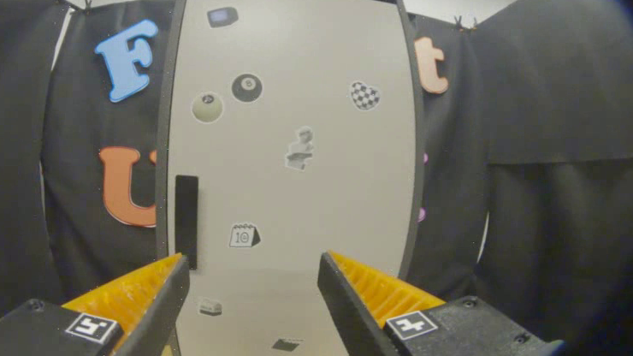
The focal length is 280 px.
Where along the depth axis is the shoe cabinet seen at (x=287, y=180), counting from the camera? 365mm
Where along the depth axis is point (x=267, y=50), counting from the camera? 340mm
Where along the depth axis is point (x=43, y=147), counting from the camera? 632mm
